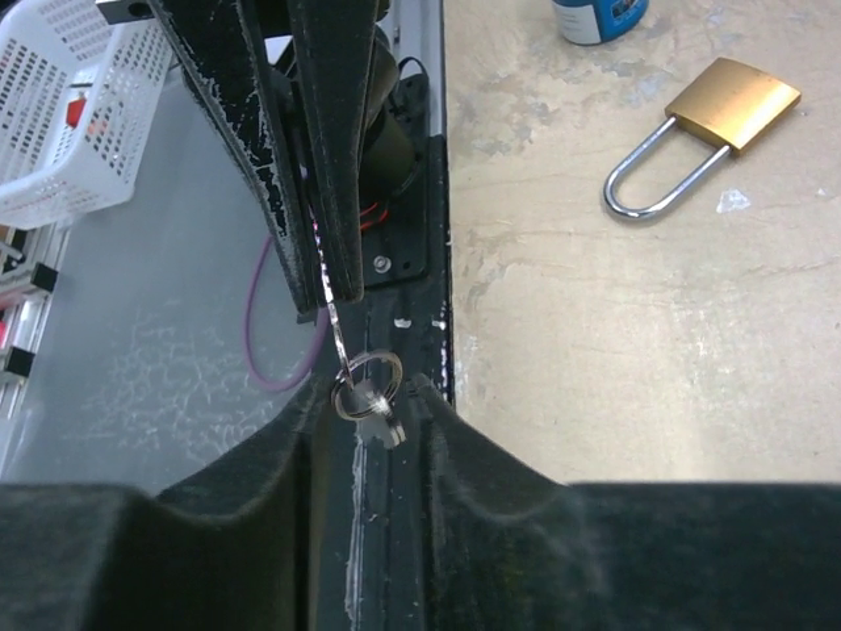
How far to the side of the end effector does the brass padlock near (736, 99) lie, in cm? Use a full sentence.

The horizontal offset in the image from the tool tip to the brass padlock near (736, 99) is 22.0 cm to the right.

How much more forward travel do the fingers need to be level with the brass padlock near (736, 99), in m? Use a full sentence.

Depth-wise, along the approach, the brass padlock near (736, 99) lies in front of the fingers by 0.236 m.

